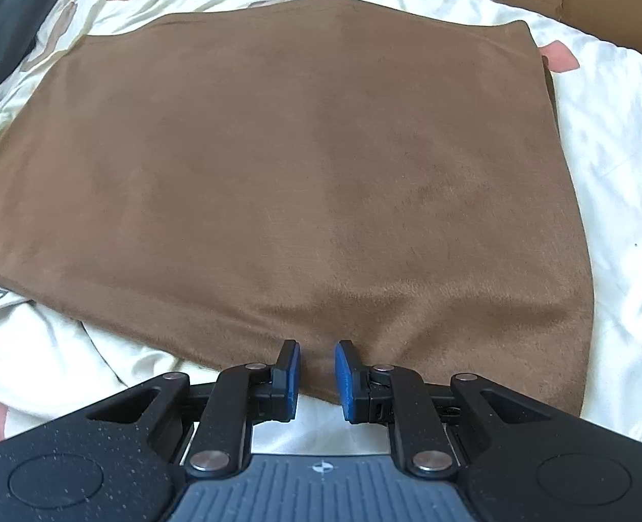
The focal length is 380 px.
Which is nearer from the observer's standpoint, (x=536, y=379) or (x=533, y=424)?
(x=533, y=424)

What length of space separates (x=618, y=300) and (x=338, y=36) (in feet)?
0.949

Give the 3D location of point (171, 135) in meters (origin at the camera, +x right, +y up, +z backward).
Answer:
(-0.113, 0.094, -0.260)

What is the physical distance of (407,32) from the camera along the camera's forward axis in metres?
0.280

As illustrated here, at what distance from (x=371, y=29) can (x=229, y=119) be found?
151 millimetres

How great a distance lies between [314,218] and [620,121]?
257mm

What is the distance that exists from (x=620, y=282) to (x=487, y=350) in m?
0.097

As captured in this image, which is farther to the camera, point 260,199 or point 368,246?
point 260,199

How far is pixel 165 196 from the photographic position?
0.230m

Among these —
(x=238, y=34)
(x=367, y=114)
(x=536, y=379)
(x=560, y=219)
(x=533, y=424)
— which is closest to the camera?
(x=533, y=424)

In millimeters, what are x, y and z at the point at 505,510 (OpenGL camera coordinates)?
(27, -37, -42)

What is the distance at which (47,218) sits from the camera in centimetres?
24.2

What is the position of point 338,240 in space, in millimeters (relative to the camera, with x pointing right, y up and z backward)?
(9, 10, -193)

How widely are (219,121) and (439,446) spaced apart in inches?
10.16

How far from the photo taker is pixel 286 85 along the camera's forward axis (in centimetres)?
26.6

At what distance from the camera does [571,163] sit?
0.677 ft

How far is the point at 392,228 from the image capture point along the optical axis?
191 millimetres

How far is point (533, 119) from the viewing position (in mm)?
206

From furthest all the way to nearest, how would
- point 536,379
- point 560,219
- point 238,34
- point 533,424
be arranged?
point 238,34 > point 560,219 > point 536,379 > point 533,424

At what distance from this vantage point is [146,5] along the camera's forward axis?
419 mm

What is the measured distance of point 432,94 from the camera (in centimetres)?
23.7

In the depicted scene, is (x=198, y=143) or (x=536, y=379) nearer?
(x=536, y=379)

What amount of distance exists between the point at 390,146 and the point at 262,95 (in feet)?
0.368
